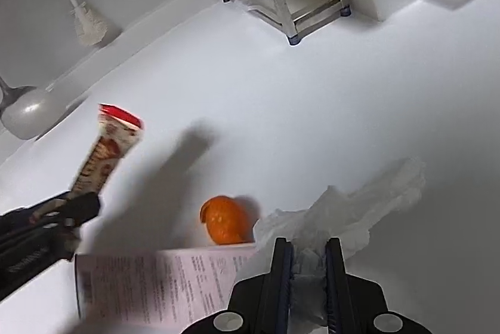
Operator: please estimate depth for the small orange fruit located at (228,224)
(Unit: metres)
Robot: The depth is 0.230 m.
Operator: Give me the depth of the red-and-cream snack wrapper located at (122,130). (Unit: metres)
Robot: It's 0.236 m away.
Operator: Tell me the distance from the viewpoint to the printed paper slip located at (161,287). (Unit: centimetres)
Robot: It's roughly 22.3 cm from the lens.
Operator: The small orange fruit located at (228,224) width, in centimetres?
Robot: The small orange fruit located at (228,224): about 2.9 cm.
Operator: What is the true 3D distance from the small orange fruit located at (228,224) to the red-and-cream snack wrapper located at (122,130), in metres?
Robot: Estimated: 0.102 m.
